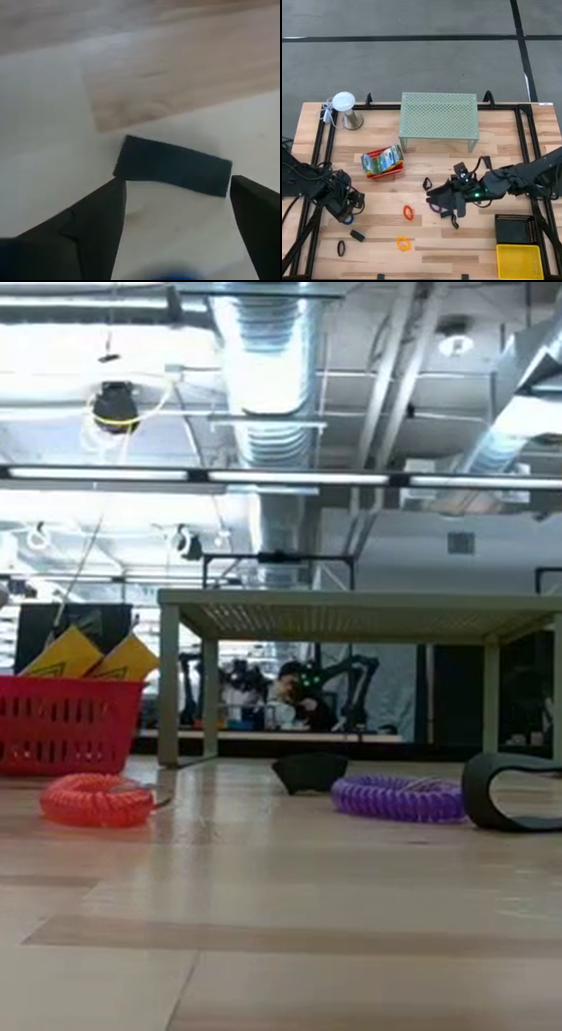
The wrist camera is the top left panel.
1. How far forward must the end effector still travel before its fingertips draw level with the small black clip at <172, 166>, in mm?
18 mm
